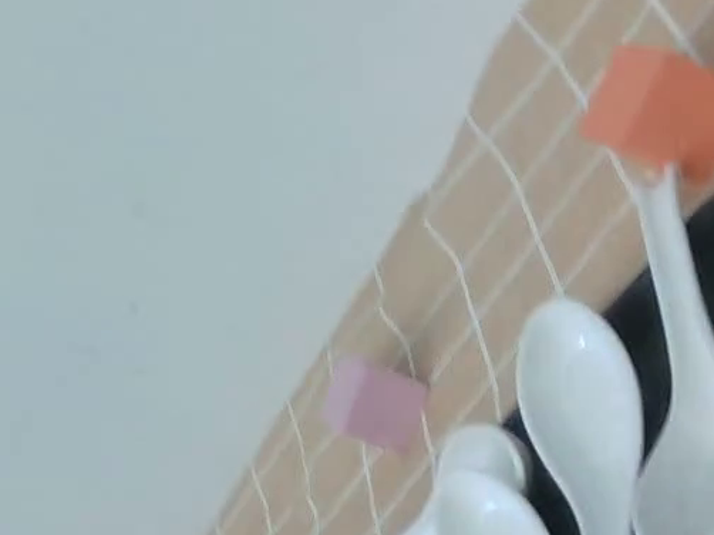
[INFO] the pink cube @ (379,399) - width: 4.3 cm
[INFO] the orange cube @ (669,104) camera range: 42.3 cm
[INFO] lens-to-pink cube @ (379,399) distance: 58.1 cm
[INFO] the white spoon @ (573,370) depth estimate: 42.7 cm
